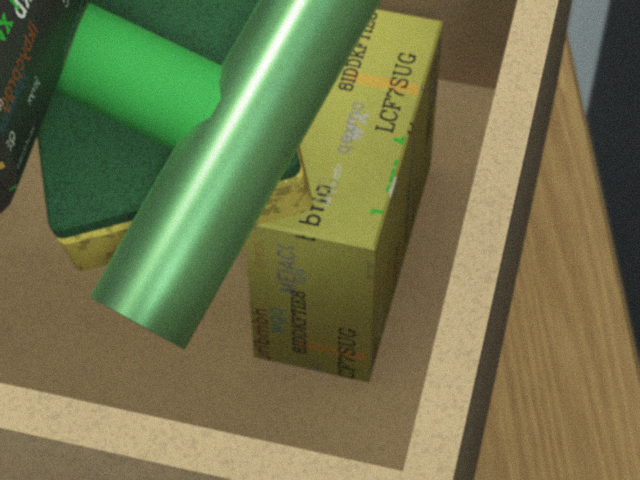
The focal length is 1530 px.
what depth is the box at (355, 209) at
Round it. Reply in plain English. About 0.42 m from the camera.
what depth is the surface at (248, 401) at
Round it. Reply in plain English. About 0.46 m from the camera.
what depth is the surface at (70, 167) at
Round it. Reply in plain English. About 0.40 m from the camera.
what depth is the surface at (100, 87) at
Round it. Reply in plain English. About 0.38 m from the camera.
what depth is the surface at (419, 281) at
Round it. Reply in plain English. About 0.49 m from the camera.
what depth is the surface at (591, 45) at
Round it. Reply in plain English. About 1.49 m from the camera.
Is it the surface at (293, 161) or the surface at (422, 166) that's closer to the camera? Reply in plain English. The nearer one is the surface at (293, 161).
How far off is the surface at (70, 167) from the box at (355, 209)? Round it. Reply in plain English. 0.08 m
